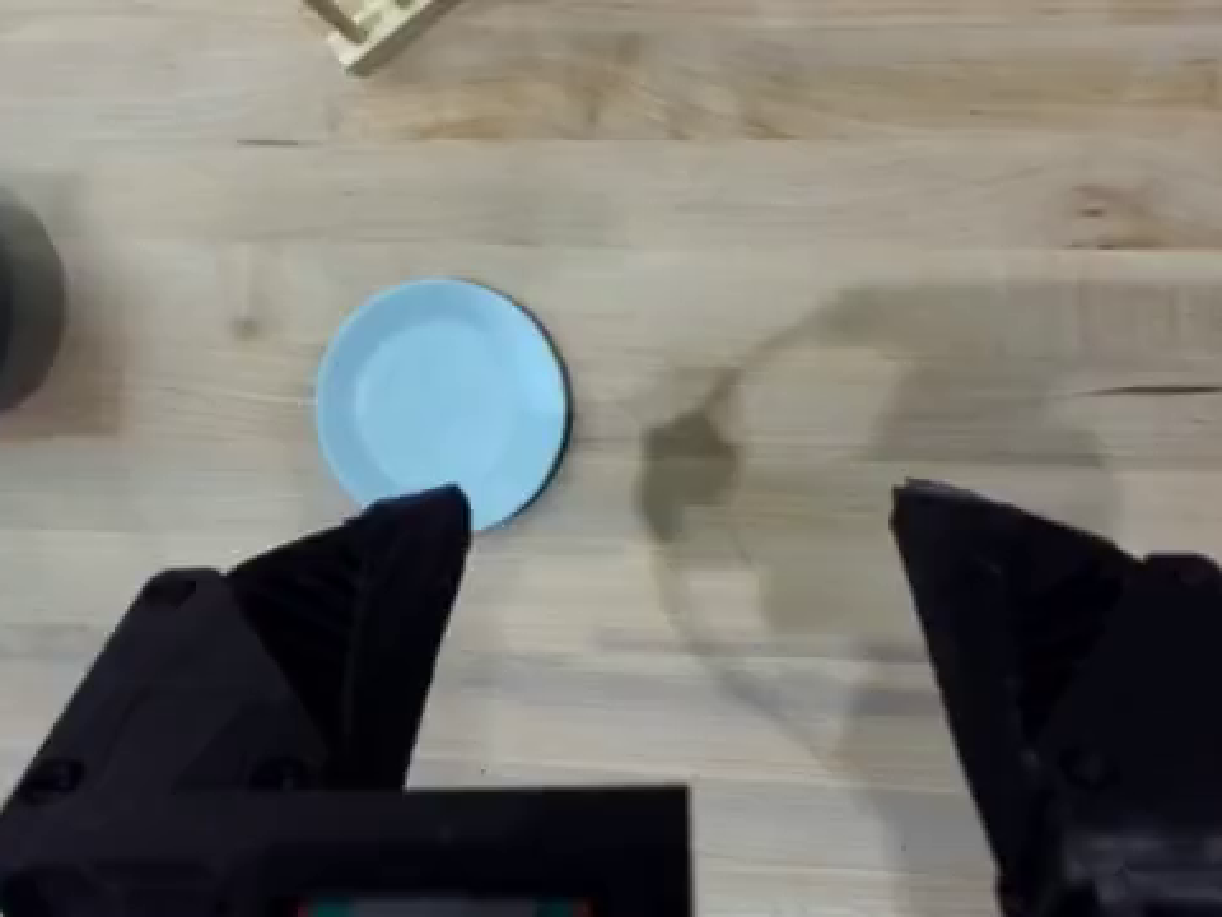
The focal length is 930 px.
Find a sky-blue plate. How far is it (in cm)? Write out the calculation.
Position in the image: (441, 393)
Edge pixels: (318, 371), (569, 427)
Span in the image = sqrt((569 - 318)^2 + (427 - 371)^2) = 257 px
Actual span: about 11.7 cm
Depth = focal length * actual span / span in the image = 930 * 11.7 / 257 = 42.3 cm
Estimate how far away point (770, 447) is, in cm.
40.8
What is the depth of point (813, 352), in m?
0.403
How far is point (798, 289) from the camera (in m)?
0.402
